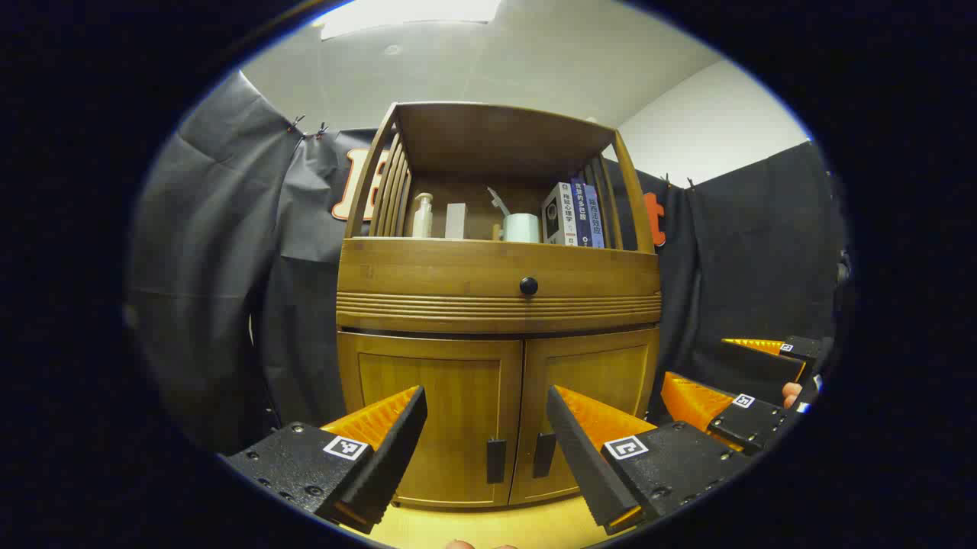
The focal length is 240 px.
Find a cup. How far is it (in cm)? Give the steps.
Location: (520, 223)
Endpoints: (502, 226), (539, 228)
Size in pixels = sqrt((539 - 502)^2 + (228 - 226)^2) = 37 px
Actual size: about 8.5 cm
Distance = focal length * actual size / size in pixels = 240 * 8.5 / 37 = 55.1 cm
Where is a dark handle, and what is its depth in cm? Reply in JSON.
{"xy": [497, 444], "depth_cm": 30.5}
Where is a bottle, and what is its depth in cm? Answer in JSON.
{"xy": [422, 216], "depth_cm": 59.9}
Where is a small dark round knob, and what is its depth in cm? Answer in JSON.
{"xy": [527, 287], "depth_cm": 33.2}
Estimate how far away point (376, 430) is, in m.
0.083
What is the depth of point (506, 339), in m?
0.333
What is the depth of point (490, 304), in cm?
33.2
